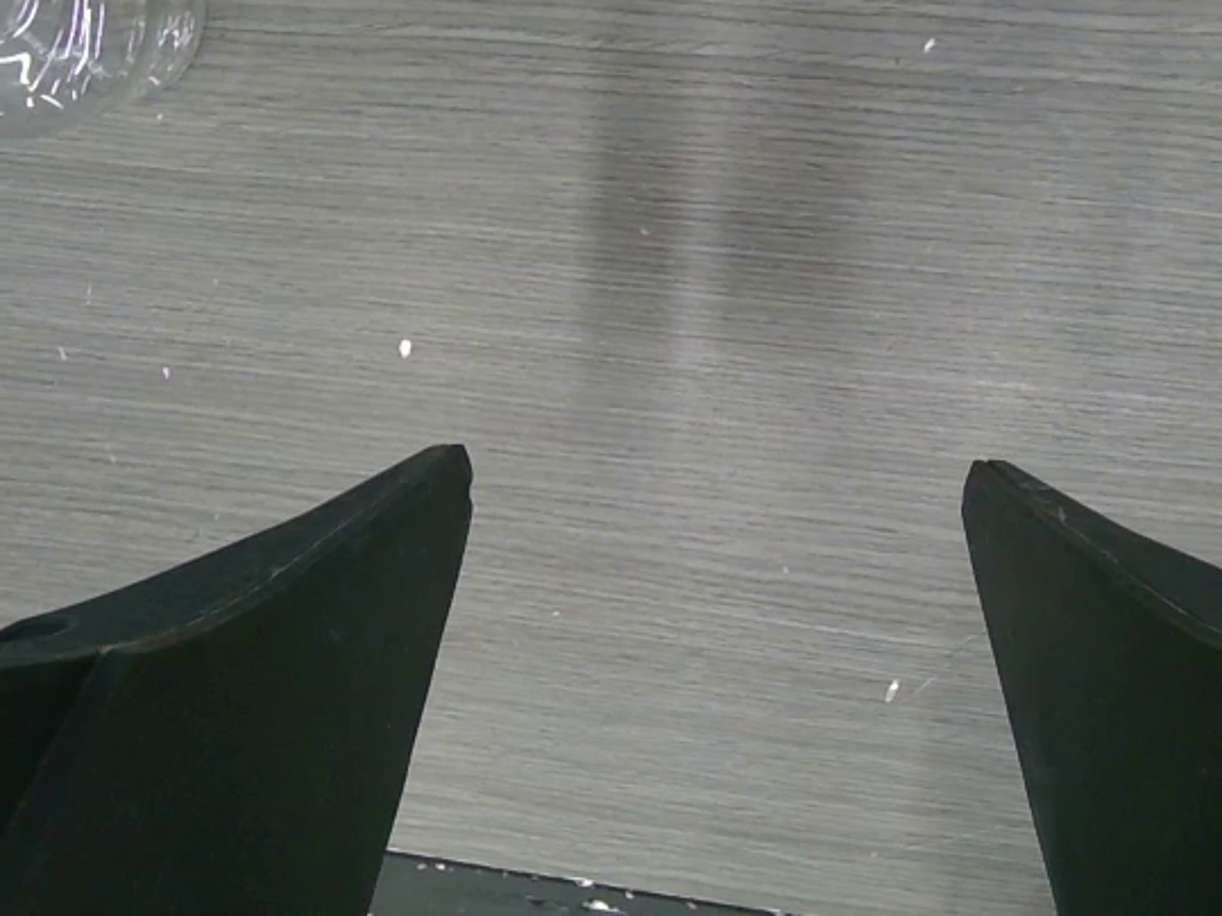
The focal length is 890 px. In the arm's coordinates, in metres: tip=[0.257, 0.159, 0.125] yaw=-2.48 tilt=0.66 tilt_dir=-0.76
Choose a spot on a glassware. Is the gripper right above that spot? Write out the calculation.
Glassware: pixel (103, 3)
Going straight down, the gripper lands at: (762, 347)
Error right in the picture ≈ -0.156 m
Error up in the picture ≈ 0.088 m
Picture right, in the arm's axes = (cos(yaw), sin(yaw)) = (cos(-2.48), sin(-2.48)) = (-0.789, -0.614)
Picture up, in the arm's axes = (-sin(yaw), cos(yaw)) = (0.614, -0.789)
Move = error right × picture right + error up × picture up = -0.156 × (-0.789, -0.614) + 0.088 × (0.614, -0.789) = (0.177, 0.026) m
Target = tip + move = (0.257, 0.159) + (0.177, 0.026) = (0.434, 0.185) m
Length of the move = √(0.177² + 0.026²) = 0.179 m
Lined up (within 0.02 m)? 0.179 ≥ 0.02, so no
